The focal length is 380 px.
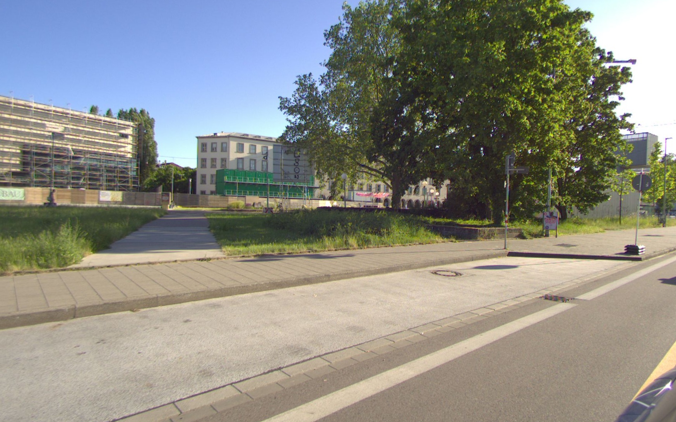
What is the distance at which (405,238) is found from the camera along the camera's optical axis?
13855 millimetres

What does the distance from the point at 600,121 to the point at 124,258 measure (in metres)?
35.9

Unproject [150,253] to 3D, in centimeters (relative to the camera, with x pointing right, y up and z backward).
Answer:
(-429, -95, -878)

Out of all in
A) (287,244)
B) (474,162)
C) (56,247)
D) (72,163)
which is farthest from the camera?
(72,163)

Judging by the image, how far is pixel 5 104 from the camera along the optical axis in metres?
70.6

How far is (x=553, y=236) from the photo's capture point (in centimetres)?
1866

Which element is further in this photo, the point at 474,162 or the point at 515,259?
the point at 474,162

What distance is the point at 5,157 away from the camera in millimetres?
70815

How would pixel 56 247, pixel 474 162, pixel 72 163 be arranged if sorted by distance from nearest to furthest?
1. pixel 56 247
2. pixel 474 162
3. pixel 72 163

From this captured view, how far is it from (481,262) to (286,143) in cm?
3151

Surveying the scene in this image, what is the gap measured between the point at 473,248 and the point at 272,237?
6717 mm

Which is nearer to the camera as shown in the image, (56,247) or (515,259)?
(56,247)

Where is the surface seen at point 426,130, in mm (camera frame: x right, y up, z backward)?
(4375, 3852, -19043)

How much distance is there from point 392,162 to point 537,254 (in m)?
11.6

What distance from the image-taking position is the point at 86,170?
79.4 meters

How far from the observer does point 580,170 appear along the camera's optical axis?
33.2 m

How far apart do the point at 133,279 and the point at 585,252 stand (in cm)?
1368

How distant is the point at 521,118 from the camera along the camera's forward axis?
50.8 ft

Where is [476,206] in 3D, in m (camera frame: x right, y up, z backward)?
(11.54, 0.34, -31.99)

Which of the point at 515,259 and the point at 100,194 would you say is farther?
the point at 100,194

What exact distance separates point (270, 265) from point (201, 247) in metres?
2.84

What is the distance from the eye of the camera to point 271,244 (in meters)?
10.7

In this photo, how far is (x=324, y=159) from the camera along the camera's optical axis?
4045 cm
